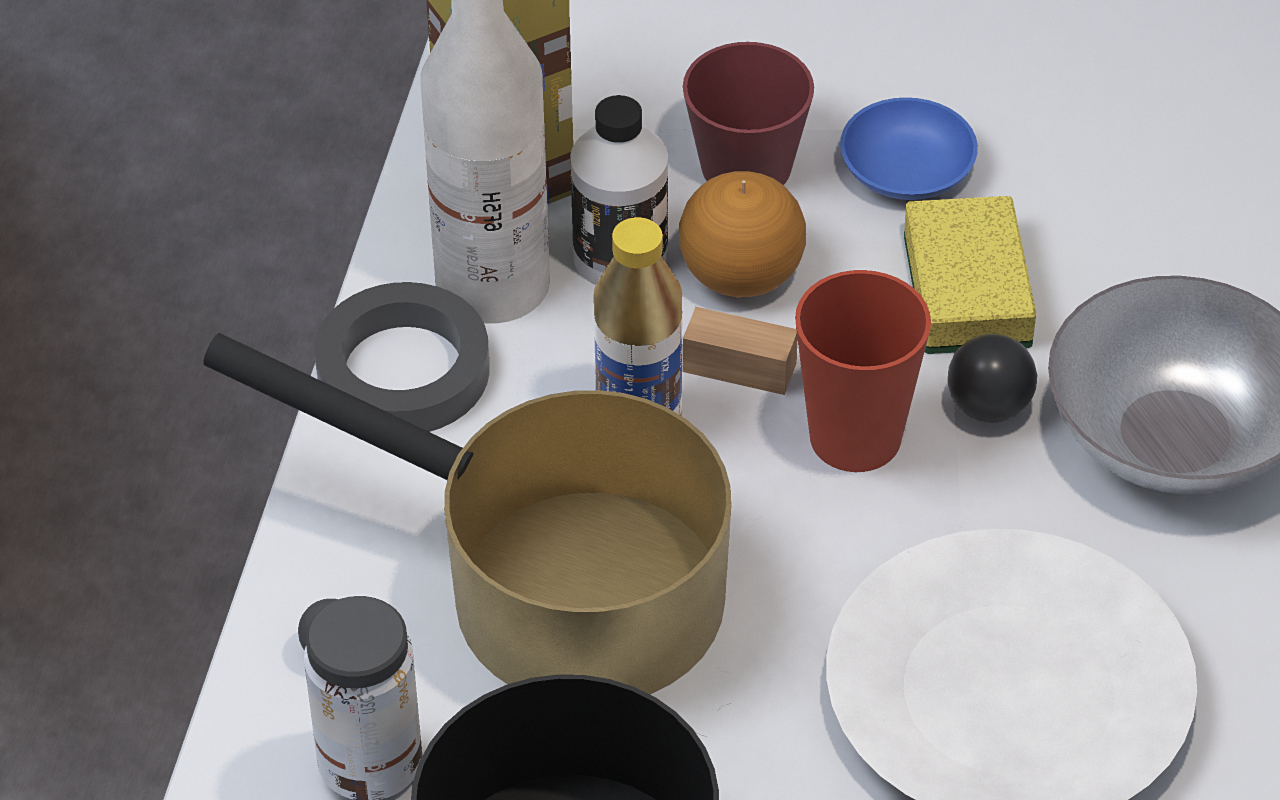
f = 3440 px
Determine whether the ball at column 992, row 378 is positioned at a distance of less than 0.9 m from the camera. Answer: Nope.
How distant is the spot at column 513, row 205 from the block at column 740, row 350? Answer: 0.17 m.
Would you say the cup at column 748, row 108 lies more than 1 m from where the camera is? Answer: Yep.
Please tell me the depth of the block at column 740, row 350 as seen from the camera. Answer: 2.19 m.
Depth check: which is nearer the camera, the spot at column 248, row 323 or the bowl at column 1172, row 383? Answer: The bowl at column 1172, row 383.
